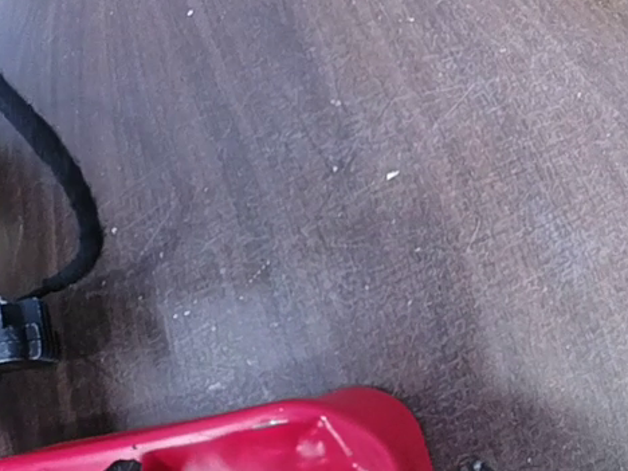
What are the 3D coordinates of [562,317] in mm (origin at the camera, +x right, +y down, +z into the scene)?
(79, 25, 128)

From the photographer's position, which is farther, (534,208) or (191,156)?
(191,156)

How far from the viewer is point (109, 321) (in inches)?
7.28

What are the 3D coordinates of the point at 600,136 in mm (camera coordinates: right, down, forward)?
(102, -35, 137)

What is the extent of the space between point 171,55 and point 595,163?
0.20 metres

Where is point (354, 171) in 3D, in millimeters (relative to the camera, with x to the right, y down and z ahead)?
(15, -23, 165)

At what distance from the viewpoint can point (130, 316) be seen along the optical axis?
18.1 centimetres

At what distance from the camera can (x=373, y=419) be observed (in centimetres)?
9.5

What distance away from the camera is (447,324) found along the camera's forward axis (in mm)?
140

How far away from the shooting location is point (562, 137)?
0.465 feet

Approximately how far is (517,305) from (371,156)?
0.241ft

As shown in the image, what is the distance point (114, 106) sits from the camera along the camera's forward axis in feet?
0.72

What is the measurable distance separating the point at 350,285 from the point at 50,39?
280 mm

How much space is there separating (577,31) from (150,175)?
194mm

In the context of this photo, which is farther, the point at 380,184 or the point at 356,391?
the point at 380,184

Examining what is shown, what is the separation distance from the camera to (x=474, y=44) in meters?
0.16

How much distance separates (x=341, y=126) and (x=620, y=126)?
0.11 m

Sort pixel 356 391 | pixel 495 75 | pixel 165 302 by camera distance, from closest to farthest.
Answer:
1. pixel 356 391
2. pixel 495 75
3. pixel 165 302

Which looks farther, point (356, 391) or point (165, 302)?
point (165, 302)

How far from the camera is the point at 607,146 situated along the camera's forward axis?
13.6cm

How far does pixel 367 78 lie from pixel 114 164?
127mm

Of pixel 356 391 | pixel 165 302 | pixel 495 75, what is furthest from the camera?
pixel 165 302

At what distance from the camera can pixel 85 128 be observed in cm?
22.4
